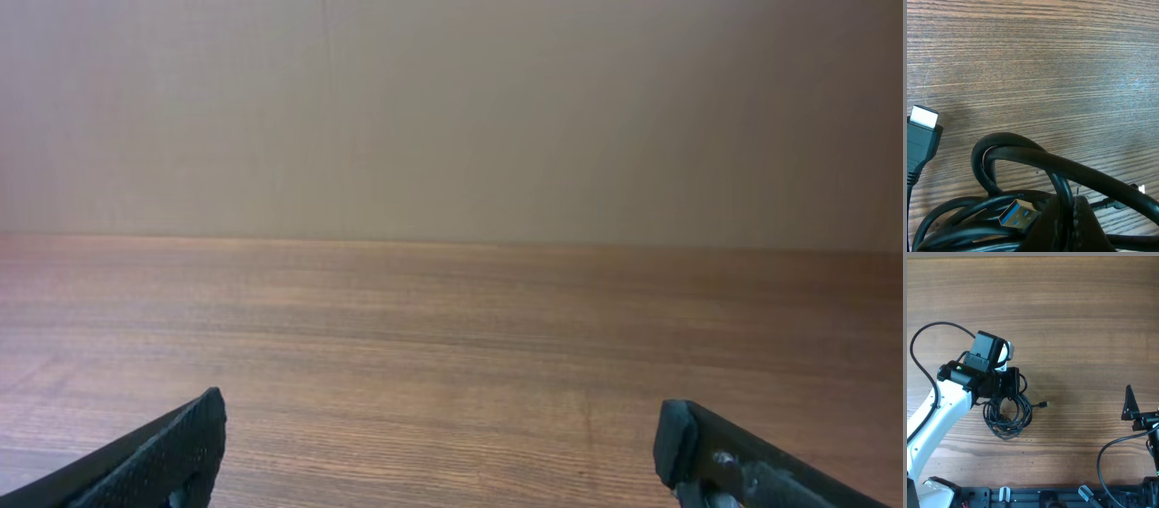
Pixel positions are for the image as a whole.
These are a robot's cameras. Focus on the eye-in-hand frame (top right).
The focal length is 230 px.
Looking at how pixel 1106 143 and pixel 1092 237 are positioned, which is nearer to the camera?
pixel 1092 237

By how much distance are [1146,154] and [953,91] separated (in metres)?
0.20

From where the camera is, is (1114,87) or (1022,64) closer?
(1022,64)

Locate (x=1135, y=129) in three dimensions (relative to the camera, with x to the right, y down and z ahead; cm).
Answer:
(10.5, 0.3, 22.1)

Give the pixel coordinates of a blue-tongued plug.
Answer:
(1017, 214)

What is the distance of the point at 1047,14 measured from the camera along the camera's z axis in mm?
180

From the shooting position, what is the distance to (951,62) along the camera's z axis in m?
0.17

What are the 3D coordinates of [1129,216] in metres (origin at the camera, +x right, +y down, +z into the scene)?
(0.108, 0.102, 0.241)

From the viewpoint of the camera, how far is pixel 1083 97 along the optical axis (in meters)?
0.20

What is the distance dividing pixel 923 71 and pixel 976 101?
1.52 inches

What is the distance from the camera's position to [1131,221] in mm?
243

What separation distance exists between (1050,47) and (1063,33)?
1.7cm

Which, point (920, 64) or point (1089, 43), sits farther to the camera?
point (1089, 43)

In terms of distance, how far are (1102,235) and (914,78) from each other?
158 mm

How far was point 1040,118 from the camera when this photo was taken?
0.636ft

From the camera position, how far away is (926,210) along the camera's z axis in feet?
0.61

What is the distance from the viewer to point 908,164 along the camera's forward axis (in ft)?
0.46

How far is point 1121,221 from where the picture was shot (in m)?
0.24
